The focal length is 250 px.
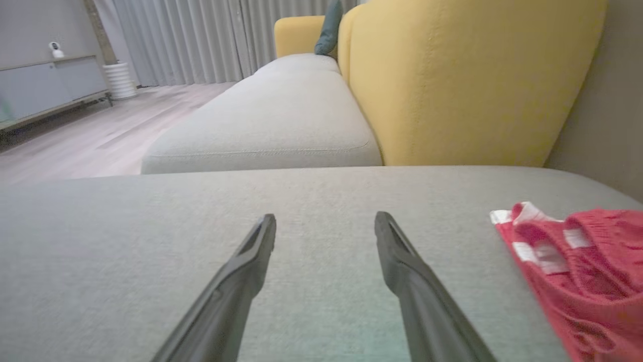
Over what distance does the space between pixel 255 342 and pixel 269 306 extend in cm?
2.4

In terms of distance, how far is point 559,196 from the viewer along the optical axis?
28.8cm

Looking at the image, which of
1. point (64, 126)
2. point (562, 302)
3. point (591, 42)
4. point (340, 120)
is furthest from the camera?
point (64, 126)

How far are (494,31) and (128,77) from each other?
3.644m

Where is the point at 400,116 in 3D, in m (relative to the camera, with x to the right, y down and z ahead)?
(0.153, -0.166, 0.487)

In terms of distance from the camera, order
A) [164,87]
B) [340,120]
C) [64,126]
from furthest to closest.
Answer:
[164,87] > [64,126] > [340,120]

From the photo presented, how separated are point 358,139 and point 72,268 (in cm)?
50.7

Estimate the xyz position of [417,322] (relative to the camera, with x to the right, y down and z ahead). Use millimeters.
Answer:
(26, 34, 68)

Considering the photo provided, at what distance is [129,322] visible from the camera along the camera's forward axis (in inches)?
6.49

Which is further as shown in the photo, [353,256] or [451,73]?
[451,73]

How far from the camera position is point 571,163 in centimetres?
43.5

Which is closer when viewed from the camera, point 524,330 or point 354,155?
point 524,330

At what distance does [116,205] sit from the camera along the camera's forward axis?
29.1 centimetres

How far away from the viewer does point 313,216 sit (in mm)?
254

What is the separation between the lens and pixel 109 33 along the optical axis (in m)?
2.781

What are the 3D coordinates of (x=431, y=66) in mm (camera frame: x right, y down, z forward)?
(177, -218, 395)

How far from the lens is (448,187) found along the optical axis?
1.001ft

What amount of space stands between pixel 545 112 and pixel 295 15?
3.451 meters

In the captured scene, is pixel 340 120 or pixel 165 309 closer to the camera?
pixel 165 309

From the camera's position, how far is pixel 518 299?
6.81 inches

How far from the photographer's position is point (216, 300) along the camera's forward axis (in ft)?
0.227

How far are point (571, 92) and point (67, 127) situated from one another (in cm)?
297.2

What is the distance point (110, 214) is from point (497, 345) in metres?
0.377
